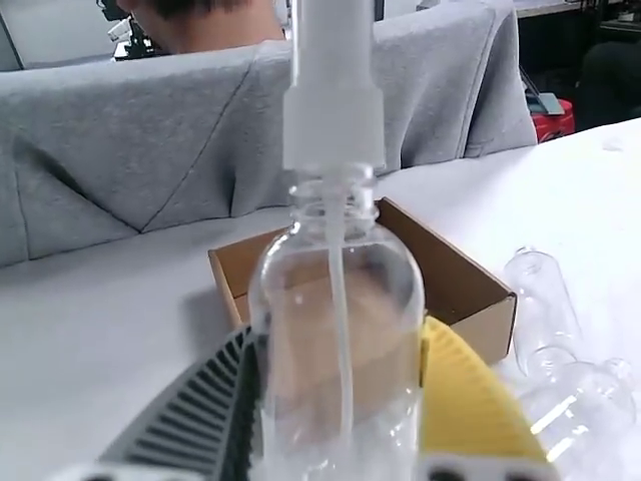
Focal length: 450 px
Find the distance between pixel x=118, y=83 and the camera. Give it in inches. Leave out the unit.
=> 12.9
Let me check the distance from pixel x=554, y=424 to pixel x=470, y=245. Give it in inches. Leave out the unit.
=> 7.1
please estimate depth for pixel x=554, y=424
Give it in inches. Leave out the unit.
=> 9.8
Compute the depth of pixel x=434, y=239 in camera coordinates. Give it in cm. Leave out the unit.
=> 32.0
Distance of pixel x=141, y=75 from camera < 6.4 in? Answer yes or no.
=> no
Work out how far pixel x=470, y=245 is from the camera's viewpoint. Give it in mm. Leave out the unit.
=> 401
